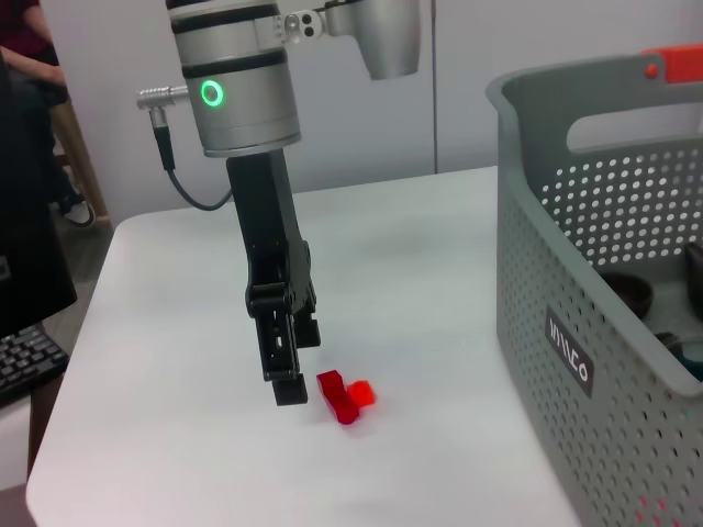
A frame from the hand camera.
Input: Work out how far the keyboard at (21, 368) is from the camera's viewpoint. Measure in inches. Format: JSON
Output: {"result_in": 33.0}
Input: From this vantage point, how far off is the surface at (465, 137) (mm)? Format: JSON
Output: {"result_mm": 791}
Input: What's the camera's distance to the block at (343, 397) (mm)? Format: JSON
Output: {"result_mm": 452}
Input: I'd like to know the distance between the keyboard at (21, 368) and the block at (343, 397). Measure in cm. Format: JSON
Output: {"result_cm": 56.3}
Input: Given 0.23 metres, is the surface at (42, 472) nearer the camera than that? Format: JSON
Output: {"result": false}
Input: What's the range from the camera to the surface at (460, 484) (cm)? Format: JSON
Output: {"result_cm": 39.7}
